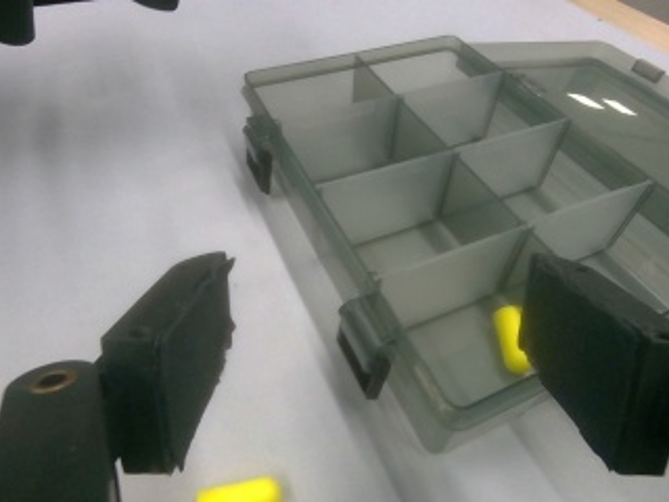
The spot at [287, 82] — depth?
24.3 centimetres or so.
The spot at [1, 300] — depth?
19.5 centimetres or so.
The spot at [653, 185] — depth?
18.0 centimetres or so.
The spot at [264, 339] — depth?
18.3 centimetres or so.
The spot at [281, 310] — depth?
19.2 centimetres or so.
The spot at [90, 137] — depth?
27.2 centimetres or so.
